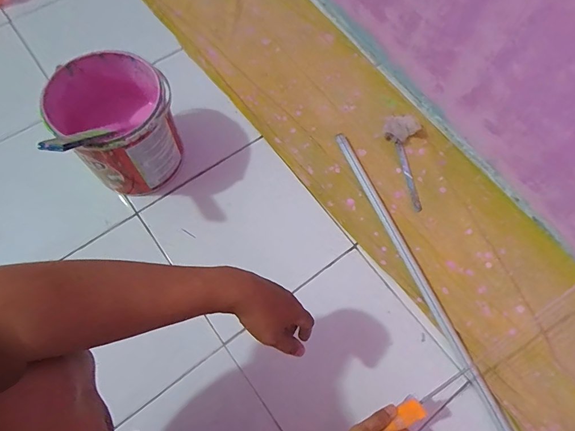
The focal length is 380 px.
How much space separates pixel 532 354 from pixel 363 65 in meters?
0.667

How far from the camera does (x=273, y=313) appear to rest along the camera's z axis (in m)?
0.426

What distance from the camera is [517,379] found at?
2.095 feet

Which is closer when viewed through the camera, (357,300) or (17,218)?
(357,300)

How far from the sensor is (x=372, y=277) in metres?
0.698

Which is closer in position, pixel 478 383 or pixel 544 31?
pixel 544 31

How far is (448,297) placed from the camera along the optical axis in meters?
0.691

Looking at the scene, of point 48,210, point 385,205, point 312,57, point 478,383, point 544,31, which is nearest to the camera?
point 544,31

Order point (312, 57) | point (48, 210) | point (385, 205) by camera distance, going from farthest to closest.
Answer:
point (48, 210)
point (312, 57)
point (385, 205)

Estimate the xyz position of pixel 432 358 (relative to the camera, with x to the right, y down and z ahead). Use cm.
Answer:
(24.7, 24.5, 64.7)

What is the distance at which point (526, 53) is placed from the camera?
596mm

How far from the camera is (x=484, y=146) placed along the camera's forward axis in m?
0.776

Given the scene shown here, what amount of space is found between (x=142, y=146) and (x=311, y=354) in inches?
17.63

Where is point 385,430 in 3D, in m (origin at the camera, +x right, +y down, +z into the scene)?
(0.137, 0.302, 0.529)

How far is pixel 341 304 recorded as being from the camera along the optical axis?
684 millimetres

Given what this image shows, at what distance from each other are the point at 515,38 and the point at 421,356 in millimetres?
540

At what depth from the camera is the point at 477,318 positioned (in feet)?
2.227

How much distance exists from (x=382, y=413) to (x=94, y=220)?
0.973 m

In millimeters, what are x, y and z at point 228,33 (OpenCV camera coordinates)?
(-139, -426, 886)

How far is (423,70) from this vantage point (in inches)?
31.73

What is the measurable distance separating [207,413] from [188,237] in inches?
11.98

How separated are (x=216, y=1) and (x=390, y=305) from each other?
0.796 metres

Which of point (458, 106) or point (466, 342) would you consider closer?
point (466, 342)
